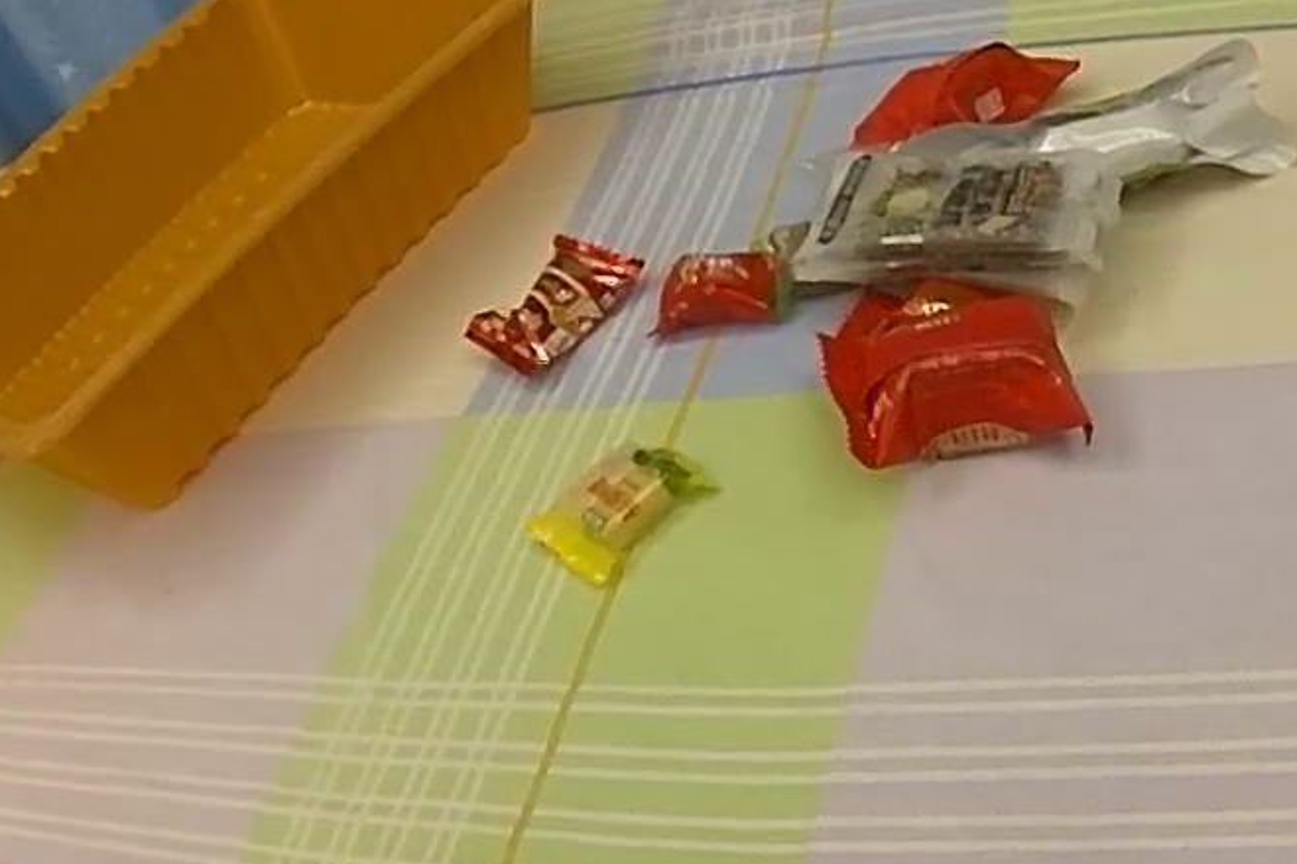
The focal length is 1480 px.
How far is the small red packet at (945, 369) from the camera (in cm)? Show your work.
Real size ≈ 5.9 cm
Opposite edges: (829, 388), (1060, 351)
Size in pixels = √((1060 − 829)² + (388 − 351)²) = 234 px
Depth = focal length × real size / size in pixels = 1480 × 5.9 / 234 = 37.3 cm
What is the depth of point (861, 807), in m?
0.318
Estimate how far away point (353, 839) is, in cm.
34.6
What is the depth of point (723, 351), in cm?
43.1
